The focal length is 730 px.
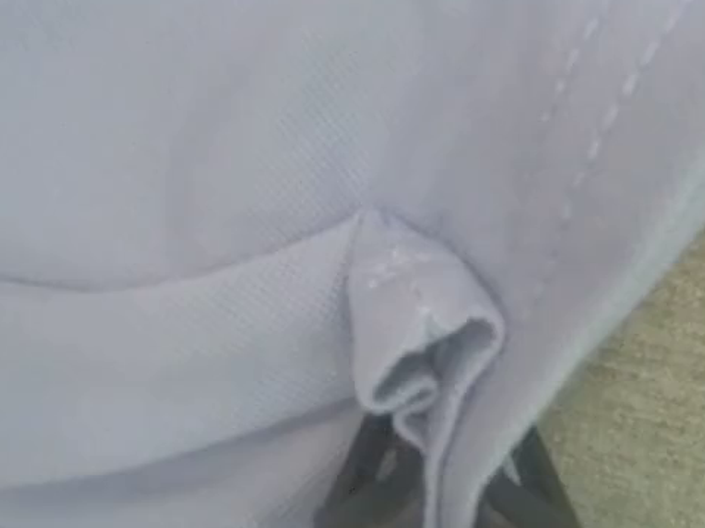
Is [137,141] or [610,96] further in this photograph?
[137,141]

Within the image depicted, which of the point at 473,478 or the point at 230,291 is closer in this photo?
the point at 473,478

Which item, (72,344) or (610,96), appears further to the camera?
(72,344)

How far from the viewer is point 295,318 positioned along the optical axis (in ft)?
0.327

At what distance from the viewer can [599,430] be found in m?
0.091

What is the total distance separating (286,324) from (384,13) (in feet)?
0.142

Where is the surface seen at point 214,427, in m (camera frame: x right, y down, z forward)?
(-0.019, 0.023, 0.104)

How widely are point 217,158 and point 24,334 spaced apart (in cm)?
4.0

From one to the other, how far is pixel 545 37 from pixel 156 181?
0.192ft

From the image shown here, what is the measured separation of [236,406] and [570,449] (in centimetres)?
4.7

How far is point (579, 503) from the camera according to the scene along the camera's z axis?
0.303 ft

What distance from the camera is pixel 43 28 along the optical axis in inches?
4.59

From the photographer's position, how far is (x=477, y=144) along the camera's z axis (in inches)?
3.69

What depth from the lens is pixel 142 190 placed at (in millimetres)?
112

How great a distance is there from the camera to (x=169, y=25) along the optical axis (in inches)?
4.36

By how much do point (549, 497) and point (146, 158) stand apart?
0.245 feet

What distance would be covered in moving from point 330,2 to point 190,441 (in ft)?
0.210

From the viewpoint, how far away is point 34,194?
0.117 metres

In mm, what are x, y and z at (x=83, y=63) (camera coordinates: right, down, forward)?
(-40, -30, 115)

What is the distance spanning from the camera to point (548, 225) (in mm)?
88

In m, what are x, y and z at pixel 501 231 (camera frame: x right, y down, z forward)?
(0.019, -0.004, 0.091)
